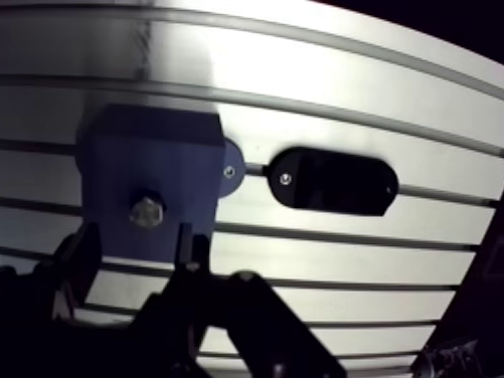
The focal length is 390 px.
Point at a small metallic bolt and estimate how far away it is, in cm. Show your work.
Location: (146, 215)
Edges: (133, 205), (162, 220)
Span in pixels = √((162 - 133)² + (220 - 205)²) = 33 px
Physical span ≈ 1.7 cm
Distance from the camera = focal length · physical span / span in pixels = 390 · 1.7 / 33 = 20.1 cm
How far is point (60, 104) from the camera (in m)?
0.25
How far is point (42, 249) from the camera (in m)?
0.30
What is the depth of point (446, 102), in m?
0.25
